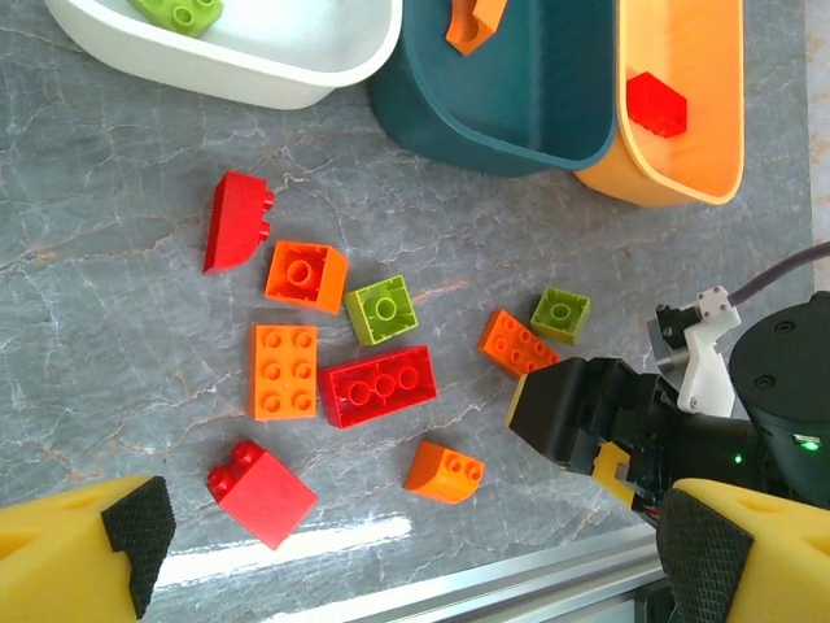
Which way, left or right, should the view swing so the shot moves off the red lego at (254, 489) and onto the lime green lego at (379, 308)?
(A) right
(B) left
(A) right

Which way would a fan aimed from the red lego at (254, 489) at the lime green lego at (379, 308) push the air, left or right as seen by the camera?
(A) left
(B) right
(B) right

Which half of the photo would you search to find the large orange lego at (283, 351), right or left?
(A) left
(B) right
(A) left

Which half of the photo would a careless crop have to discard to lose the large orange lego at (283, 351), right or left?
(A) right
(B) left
(B) left

